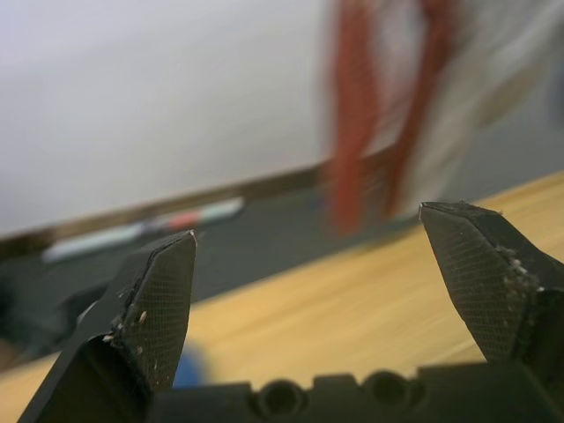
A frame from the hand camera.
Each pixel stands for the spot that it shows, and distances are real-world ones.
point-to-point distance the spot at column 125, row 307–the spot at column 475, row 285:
7 centimeters
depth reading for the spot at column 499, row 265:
7 centimeters
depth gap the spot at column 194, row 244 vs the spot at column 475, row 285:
3 centimeters
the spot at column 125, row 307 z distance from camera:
7 centimeters
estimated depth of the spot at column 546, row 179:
36 centimeters
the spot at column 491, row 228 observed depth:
8 centimeters
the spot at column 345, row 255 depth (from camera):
28 centimeters
